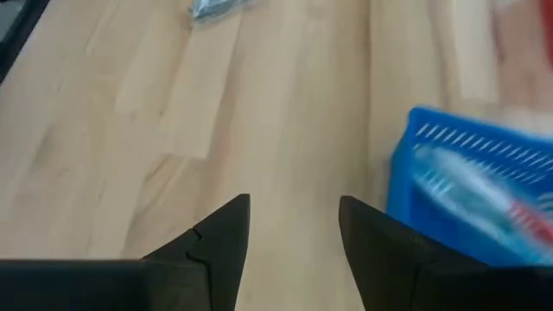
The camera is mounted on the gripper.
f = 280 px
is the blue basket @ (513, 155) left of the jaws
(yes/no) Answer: No
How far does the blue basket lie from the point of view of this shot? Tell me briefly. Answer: Roughly 8.5 inches.
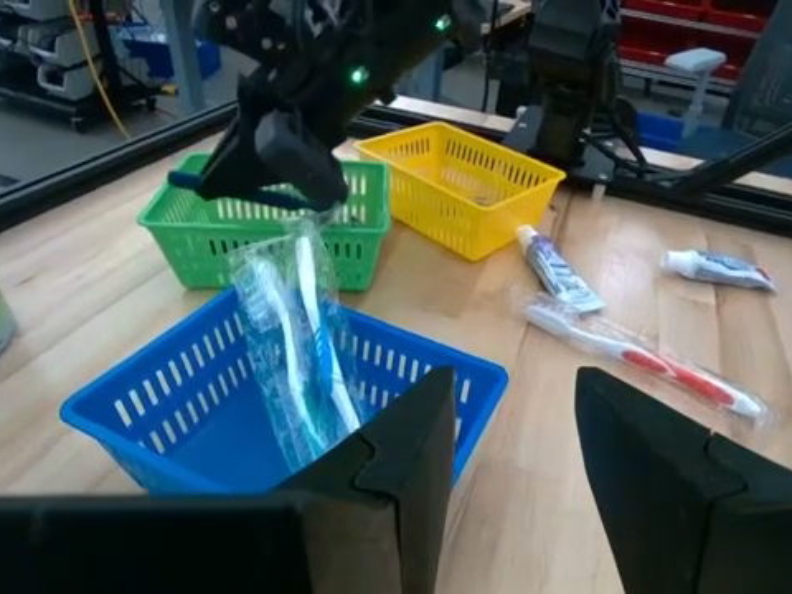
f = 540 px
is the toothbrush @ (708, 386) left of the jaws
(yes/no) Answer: No
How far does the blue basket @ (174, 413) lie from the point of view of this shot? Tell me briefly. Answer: Roughly 10.0 inches.
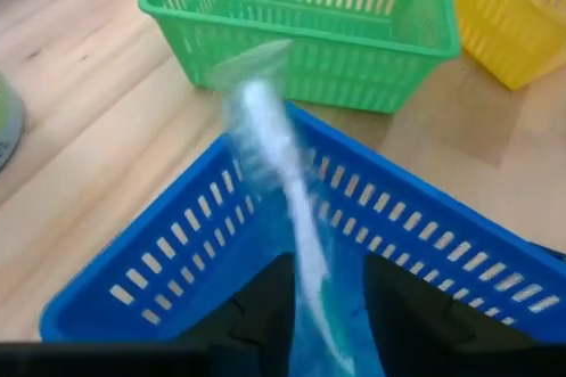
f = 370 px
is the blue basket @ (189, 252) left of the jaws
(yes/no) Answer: Yes
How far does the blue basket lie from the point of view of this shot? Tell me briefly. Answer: Roughly 5.8 inches.
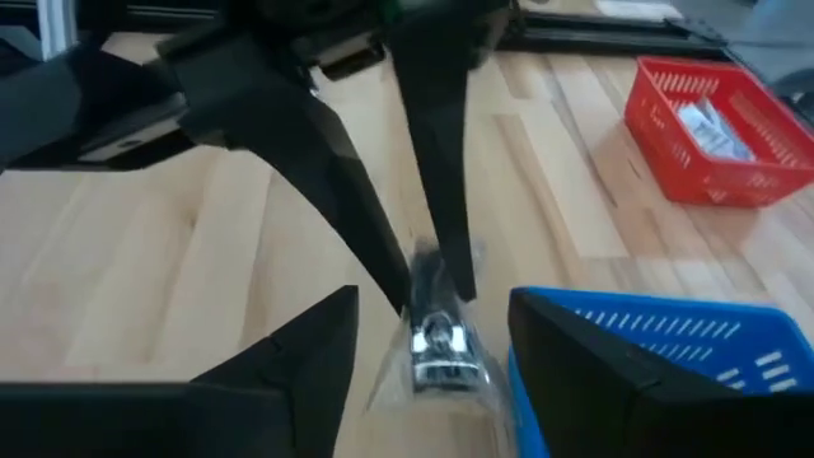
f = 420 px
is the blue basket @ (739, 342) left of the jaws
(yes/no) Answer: No
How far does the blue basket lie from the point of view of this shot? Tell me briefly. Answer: Roughly 9.2 inches.
